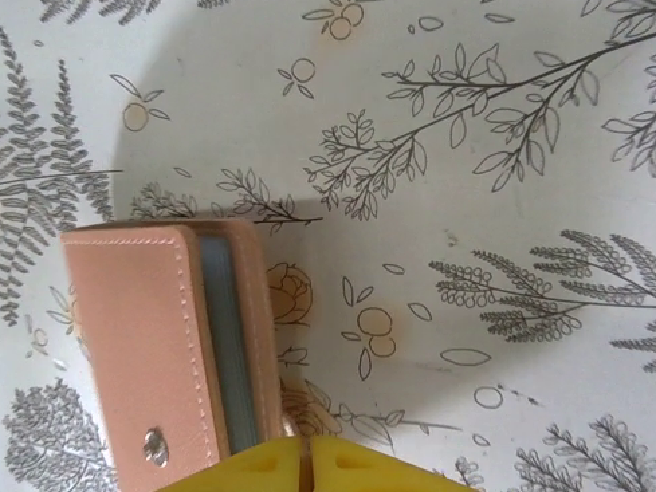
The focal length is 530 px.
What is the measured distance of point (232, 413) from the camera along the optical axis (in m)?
0.115

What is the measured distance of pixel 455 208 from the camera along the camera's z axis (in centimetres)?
12.1

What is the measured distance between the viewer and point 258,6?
5.06 inches

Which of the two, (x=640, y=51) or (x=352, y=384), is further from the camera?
(x=352, y=384)

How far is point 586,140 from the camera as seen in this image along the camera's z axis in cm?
11.0

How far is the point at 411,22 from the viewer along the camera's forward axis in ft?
0.385

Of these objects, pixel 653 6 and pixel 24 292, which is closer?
pixel 653 6

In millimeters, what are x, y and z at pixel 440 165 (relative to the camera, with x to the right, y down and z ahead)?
(25, -18, 121)

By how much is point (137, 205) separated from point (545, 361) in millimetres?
116

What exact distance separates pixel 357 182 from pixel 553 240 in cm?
4.6

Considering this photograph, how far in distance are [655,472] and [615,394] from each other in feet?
0.064

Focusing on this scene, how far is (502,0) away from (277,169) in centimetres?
6.3

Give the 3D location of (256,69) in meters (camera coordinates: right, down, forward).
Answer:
(-0.018, -0.044, 0.131)

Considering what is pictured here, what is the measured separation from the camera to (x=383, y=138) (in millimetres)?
124

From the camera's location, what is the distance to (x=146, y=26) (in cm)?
14.0

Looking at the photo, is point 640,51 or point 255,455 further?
point 640,51

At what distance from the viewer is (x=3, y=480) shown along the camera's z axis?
0.655 feet

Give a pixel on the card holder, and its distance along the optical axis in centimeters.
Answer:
[142, 345], 12.2 centimeters
